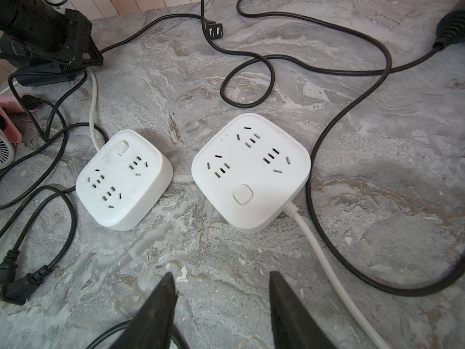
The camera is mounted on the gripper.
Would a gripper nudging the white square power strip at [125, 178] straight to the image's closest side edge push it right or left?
left
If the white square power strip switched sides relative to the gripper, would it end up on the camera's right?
yes
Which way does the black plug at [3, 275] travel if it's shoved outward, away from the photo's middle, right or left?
left
